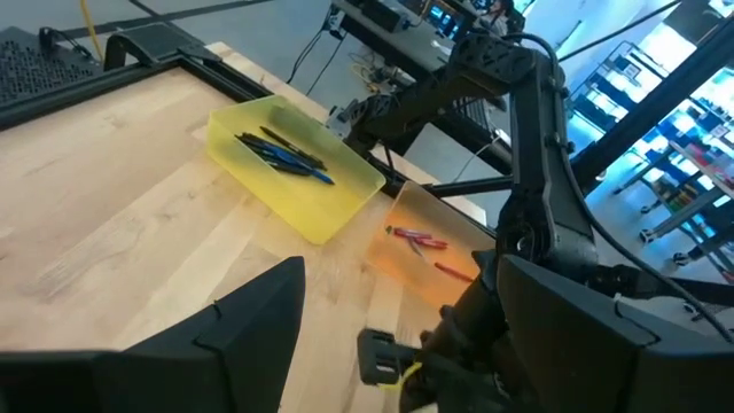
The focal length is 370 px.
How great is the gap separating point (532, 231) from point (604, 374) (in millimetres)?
242

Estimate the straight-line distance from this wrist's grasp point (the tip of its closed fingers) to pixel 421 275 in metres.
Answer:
0.476

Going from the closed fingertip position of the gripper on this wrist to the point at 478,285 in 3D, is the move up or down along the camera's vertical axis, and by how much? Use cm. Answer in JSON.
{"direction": "down", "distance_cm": 4.7}

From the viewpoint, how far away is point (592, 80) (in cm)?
458.7

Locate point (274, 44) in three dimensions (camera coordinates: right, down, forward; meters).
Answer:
(-0.791, -1.380, 3.076)

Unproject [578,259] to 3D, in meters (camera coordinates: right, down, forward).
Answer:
(0.162, 0.039, 0.286)

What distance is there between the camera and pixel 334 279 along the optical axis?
20.76 inches

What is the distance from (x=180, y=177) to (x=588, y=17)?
5542 millimetres

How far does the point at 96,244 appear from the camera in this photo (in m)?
0.391

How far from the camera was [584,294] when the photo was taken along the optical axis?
0.259 ft

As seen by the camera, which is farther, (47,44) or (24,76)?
(47,44)

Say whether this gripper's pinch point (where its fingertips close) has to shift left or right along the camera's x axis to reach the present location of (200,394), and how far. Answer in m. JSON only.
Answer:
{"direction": "left", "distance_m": 0.034}

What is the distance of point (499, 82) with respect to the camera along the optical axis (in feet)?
1.281

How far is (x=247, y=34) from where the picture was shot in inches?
115.56

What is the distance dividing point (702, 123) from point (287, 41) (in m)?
4.569

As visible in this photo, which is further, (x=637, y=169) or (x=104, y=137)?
(x=637, y=169)

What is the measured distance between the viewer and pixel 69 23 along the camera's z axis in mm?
1960

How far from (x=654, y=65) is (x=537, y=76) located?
521.7 centimetres

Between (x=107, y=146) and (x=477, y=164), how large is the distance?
93.6cm

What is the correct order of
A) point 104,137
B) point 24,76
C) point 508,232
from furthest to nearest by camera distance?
point 24,76
point 104,137
point 508,232

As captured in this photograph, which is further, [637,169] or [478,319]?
[637,169]

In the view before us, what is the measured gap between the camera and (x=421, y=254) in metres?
0.667

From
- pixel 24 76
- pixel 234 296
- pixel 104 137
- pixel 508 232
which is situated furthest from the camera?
pixel 24 76

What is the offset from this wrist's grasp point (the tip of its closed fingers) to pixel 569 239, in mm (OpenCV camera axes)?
(145, 4, 177)

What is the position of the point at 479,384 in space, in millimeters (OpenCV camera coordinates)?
(93, 148, 313)

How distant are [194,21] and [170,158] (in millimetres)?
2671

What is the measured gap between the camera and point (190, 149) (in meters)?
0.557
